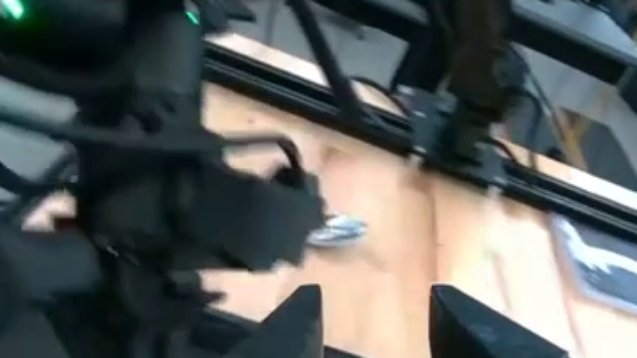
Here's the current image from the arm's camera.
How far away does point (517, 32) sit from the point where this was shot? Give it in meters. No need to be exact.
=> 1.11
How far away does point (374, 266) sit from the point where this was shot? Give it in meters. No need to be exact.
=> 0.52
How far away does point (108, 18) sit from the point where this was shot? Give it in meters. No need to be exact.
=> 0.22
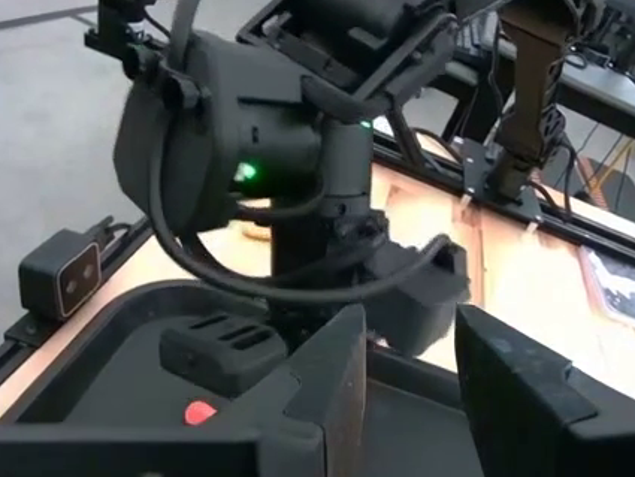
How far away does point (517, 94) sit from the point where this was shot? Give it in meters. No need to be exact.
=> 0.55
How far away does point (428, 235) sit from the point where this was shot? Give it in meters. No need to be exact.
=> 0.60
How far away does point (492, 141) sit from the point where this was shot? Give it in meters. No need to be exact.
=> 0.67
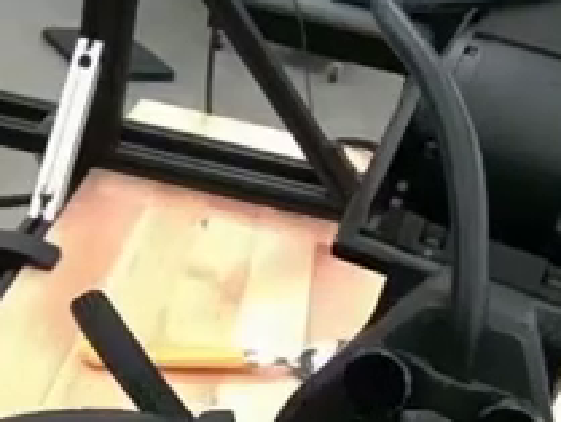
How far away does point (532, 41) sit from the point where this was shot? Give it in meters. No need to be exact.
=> 0.24
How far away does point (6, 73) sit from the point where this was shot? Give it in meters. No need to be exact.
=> 3.35
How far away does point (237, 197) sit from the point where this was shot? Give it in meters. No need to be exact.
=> 0.75
